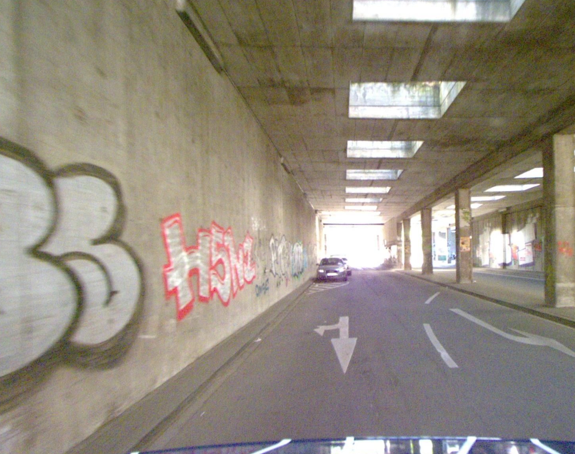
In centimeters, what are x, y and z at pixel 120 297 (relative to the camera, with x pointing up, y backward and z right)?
(-69, -373, -154)

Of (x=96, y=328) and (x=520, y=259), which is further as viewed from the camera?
(x=520, y=259)

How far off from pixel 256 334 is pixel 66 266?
16.0 feet

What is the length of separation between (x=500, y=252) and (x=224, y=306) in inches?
1142

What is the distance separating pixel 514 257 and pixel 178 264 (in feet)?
92.8

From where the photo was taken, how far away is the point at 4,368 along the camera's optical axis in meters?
2.57

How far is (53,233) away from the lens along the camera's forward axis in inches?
120

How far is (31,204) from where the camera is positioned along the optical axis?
2856 millimetres

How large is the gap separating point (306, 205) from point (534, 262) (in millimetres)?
16568

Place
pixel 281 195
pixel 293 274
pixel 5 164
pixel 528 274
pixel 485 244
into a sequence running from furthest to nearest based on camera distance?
pixel 485 244 → pixel 528 274 → pixel 293 274 → pixel 281 195 → pixel 5 164

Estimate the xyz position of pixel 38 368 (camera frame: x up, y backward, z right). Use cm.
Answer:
(-100, -279, -170)

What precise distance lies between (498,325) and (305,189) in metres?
12.9

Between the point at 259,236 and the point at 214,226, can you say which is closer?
the point at 214,226

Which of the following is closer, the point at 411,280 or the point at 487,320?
the point at 487,320

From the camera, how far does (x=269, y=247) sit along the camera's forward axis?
423 inches

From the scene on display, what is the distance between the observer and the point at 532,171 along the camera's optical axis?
13.3 m

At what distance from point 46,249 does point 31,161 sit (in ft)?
2.02

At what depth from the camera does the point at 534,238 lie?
74.5 feet

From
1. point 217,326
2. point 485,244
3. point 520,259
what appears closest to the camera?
point 217,326

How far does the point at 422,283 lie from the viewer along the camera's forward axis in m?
17.1

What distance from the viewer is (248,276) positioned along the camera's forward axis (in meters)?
8.32

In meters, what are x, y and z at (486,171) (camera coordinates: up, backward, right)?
(1.94, -11.59, 6.89)

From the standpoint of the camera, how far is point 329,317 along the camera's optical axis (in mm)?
9345
